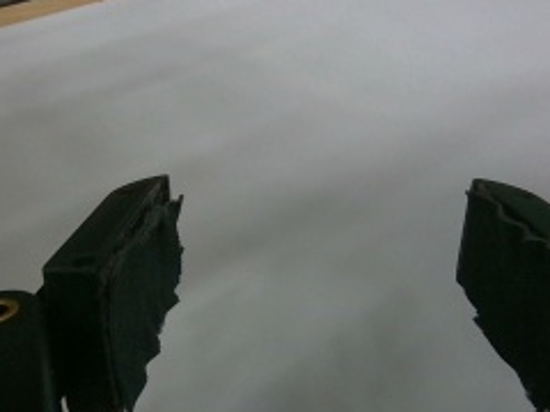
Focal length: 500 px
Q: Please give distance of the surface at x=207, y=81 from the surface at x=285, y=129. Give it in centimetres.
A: It's about 7.5 cm.
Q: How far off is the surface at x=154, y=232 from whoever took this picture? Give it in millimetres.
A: I'd say 89 mm.
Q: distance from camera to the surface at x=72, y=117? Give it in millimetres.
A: Maybe 296 mm.
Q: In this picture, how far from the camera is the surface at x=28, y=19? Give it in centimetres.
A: Somewhere near 39.9 cm.
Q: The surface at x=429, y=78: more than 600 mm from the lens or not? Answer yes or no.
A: no
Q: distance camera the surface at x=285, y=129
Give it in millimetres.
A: Somewhere near 288 mm.
